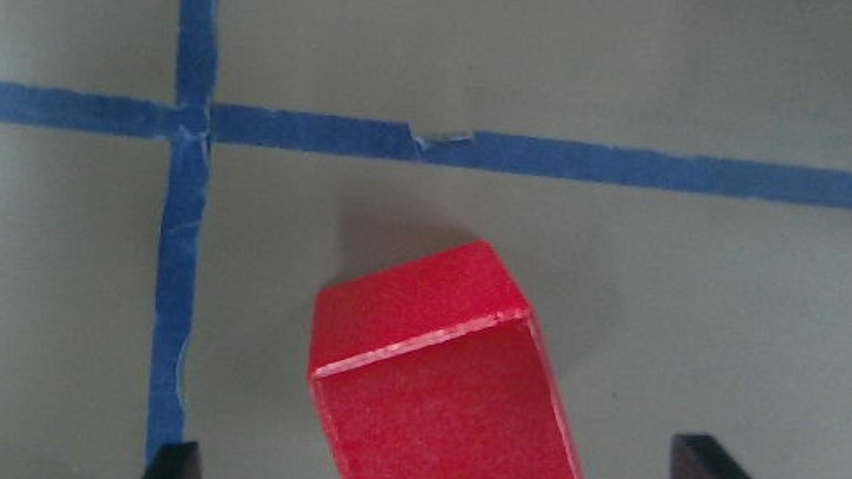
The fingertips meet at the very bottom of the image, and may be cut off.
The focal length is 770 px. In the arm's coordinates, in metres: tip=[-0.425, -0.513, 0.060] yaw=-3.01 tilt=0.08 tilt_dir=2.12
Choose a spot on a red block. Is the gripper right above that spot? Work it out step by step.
Red block: at (434, 386)
Spot straight below the gripper: (428, 453)
Error right in the image ≈ 0.001 m
Error up in the image ≈ 0.015 m
Image right, in the arm's axes = (cos(yaw), sin(yaw)) = (cos(-3.01), sin(-3.01)) = (-0.991, -0.131)
Image up, in the arm's axes = (-sin(yaw), cos(yaw)) = (0.131, -0.991)
Move = error right × image right + error up × image up = 0.001 × (-0.991, -0.131) + 0.015 × (0.131, -0.991) = (0.001, -0.015) m
New position = tip + move = (-0.425, -0.513) + (0.001, -0.015) = (-0.424, -0.528) m
Distance to move = √(0.001² + (-0.015)²) = 0.015 m
Lined up (within 0.02 m)? 0.015 < 0.02, so yes
